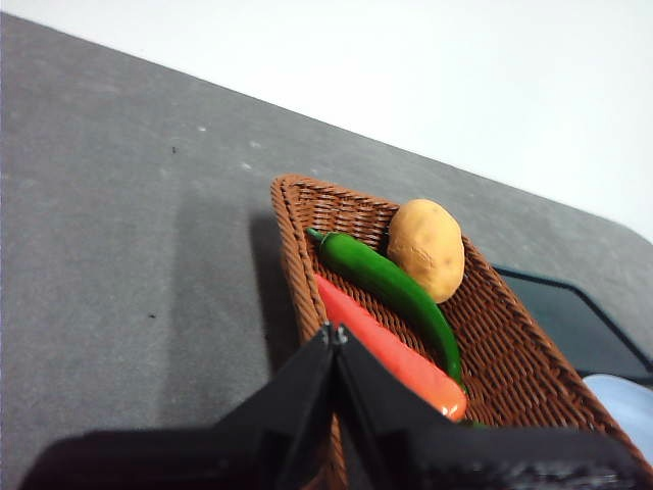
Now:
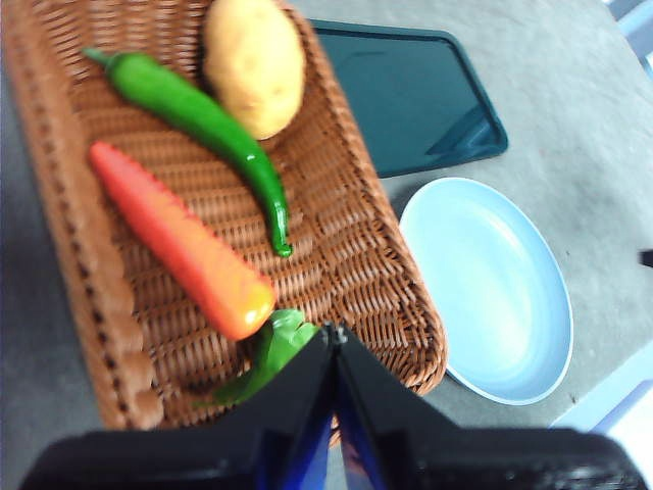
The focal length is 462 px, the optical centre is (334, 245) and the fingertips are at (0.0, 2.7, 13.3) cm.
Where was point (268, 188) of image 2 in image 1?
[443, 330]
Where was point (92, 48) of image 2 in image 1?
[313, 229]
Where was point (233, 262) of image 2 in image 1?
[424, 361]
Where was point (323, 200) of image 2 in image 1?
[492, 358]
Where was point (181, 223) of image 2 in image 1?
[377, 327]
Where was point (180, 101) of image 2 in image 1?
[374, 263]
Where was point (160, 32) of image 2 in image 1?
[357, 228]
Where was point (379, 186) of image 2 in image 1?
[549, 341]
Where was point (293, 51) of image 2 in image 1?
[458, 238]
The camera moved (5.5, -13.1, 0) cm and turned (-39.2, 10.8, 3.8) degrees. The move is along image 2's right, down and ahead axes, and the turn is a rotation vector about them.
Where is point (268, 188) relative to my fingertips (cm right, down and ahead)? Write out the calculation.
In image 1: (443, 330)
Lens distortion: small
With the camera's turn undone = (443, 330) rotated by (39.2, -10.8, -3.8) degrees = (353, -13)
Disparity in y = -13 − 188 = -201 px
Pixels from centre = -13 − 245 = -258 px
Depth = (focal length × move down − pixels from centre × move ahead) ÷ disparity = (462 × (-13.1) − (-258) × 0) ÷ (-201) = (-6052.2 − 0) ÷ (-201) = -6052.2 ÷ (-201) = 30.1 cm
Right of the camera = (x − centre x) × depth ÷ focal length = (268 − 334) × 30.1 ÷ 462 = -4.3 cm
Down from the camera = (y − centre y) × depth ÷ focal length = (188 − 245) × 30.1 ÷ 462 = -3.7 cm
From the fingertips = (right, down, depth) − fingertips = (-4.3, -3.7, 30.1) − (0.0, 2.7, 13.3) = (-4.3, -6.4, 16.8) cm
Would closing now pinch that exact spot? no
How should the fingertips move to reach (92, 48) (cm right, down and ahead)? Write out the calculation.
In image 1: (313, 229)
Lens distortion: small
With the camera's turn undone = (313, 229) rotated by (39.2, -10.8, -3.8) degrees = (183, -162)
Disparity in y = -162 − 48 = -210 px
Pixels from centre = -162 − 245 = -407 px
Depth = (focal length × move down − pixels from centre × move ahead) ÷ disparity = (462 × (-13.1) − (-407) × 0) ÷ (-210) = (-6052.2 − 0) ÷ (-210) = -6052.2 ÷ (-210) = 28.8 cm
Right of the camera = (x − centre x) × depth ÷ focal length = (92 − 334) × 28.8 ÷ 462 = -15.1 cm
Down from the camera = (y − centre y) × depth ÷ focal length = (48 − 245) × 28.8 ÷ 462 = -12.3 cm
From the fingertips = (right, down, depth) − fingertips = (-15.1, -12.3, 28.8) − (0.0, 2.7, 13.3) = (-15.1, -15.0, 15.5) cm
Would closing now pinch that exact spot? no
